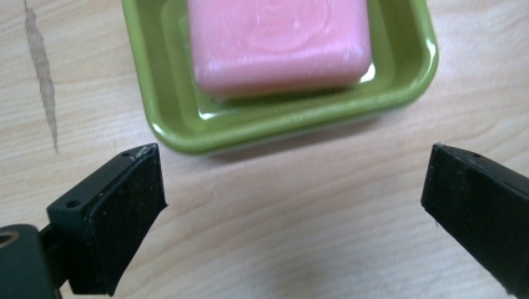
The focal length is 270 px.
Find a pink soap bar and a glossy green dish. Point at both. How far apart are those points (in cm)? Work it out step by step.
Pink soap bar: pixel (275, 46), depth ≈ 11.1 cm
Glossy green dish: pixel (197, 133), depth ≈ 12.0 cm
Offset across the image ≈ 4.9 cm
Depth offset = 12.0 - 11.1 = 0.9 cm
Total distance = √(offset across the image² + depth offset²) = √(4.9² + 0.9²) = 5.0 cm
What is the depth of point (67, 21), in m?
0.16
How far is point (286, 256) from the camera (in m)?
0.15
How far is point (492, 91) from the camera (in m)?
0.14
